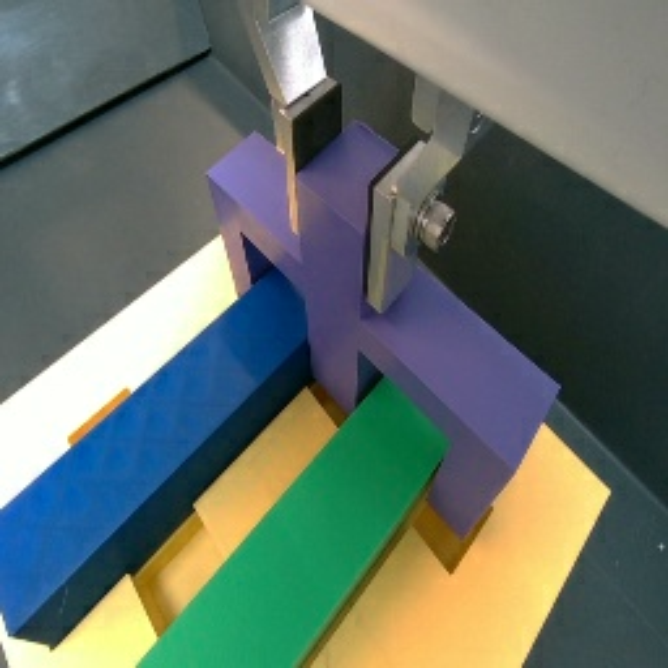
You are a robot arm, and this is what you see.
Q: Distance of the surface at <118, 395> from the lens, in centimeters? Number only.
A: 20.9
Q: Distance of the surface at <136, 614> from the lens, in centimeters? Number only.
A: 16.8
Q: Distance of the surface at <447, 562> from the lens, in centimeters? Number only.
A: 19.2
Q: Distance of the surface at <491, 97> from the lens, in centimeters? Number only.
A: 6.9
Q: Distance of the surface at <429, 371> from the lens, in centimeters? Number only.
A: 14.2
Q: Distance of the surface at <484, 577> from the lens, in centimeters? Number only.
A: 17.7
